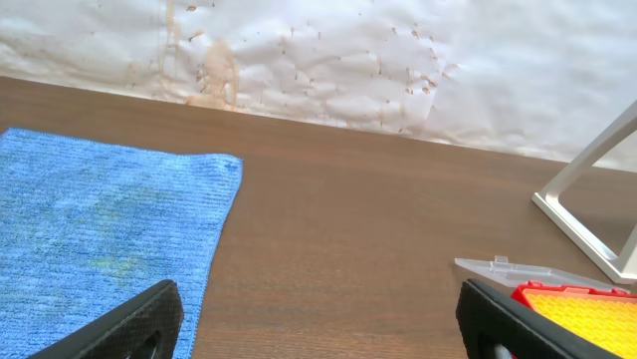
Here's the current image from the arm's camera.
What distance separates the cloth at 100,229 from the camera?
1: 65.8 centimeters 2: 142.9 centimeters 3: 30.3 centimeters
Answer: 3
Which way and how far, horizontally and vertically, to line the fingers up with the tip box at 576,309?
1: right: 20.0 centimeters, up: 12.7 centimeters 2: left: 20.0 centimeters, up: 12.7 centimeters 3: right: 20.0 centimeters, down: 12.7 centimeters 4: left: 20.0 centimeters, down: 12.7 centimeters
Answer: 3
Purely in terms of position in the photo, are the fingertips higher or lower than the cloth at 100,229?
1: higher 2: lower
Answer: 2
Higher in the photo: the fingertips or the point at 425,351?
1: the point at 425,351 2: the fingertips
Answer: 2
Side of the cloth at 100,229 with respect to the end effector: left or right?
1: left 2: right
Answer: 1
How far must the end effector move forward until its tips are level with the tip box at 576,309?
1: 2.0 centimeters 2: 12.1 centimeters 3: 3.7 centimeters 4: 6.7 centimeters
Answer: 2
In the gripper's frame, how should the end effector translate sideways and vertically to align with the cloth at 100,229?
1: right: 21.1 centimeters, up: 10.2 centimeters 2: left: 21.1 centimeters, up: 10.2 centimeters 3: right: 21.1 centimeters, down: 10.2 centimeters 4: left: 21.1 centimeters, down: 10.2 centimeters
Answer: 4
